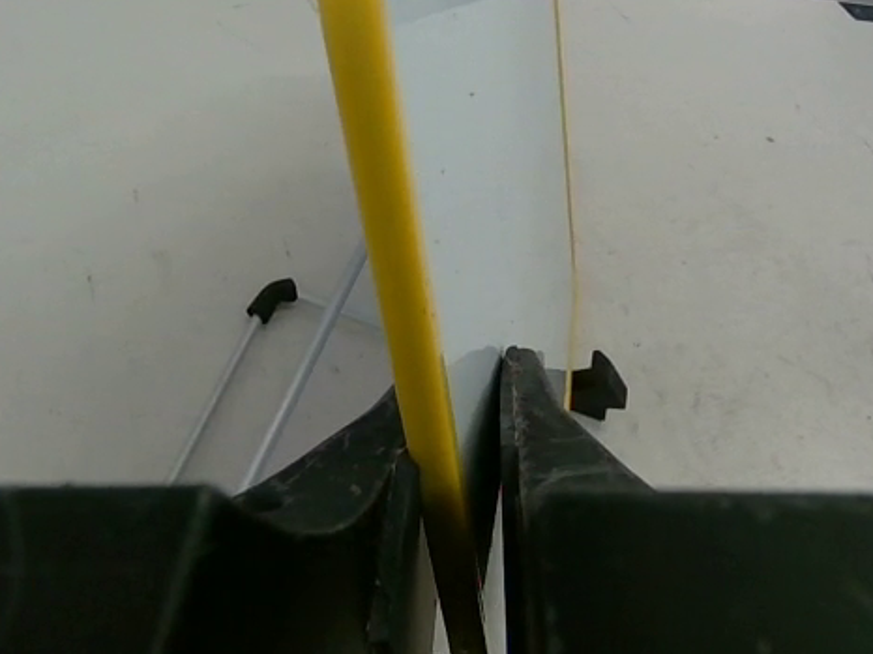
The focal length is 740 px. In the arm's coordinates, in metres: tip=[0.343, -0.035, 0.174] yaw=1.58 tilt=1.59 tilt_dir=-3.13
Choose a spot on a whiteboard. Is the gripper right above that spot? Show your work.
Whiteboard: pixel (480, 147)
Going straight down, the gripper lands at: (474, 365)
Offset right in the picture ~ -0.012 m
Offset up in the picture ~ 0.016 m
Picture right, in the arm's axes = (cos(yaw), sin(yaw)) = (cos(1.58), sin(1.58)) = (-0.009, 1.000)
Picture up, in the arm's axes = (-sin(yaw), cos(yaw)) = (-1.000, -0.009)
Move = offset right * picture right + offset up * picture up = -0.012 * (-0.009, 1.000) + 0.016 * (-1.000, -0.009) = (-0.016, -0.012) m
Goal = tip + move = (0.343, -0.035) + (-0.016, -0.012) = (0.327, -0.047) m
Length of the move = sqrt((-0.016)**2 + (-0.012)**2) = 0.02000 m
Lined up (within 0.02 m)? 0.02000 >= 0.02, so no
